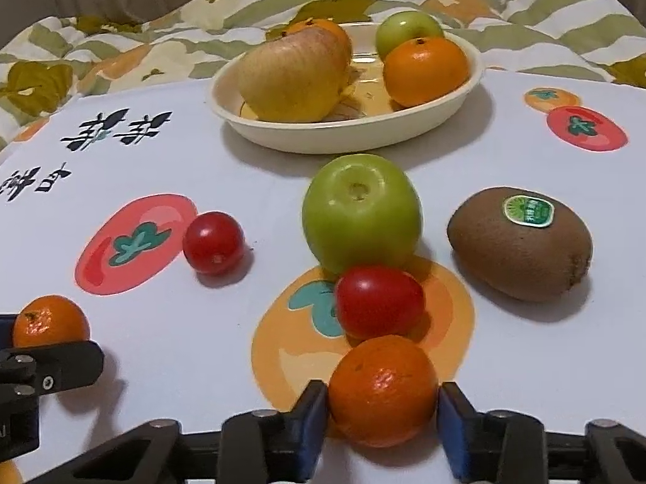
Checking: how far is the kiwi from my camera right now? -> ~177 mm
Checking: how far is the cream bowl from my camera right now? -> ~255 mm
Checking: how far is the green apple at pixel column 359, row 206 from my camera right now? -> ~186 mm
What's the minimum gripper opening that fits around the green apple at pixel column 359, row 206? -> ~49 mm
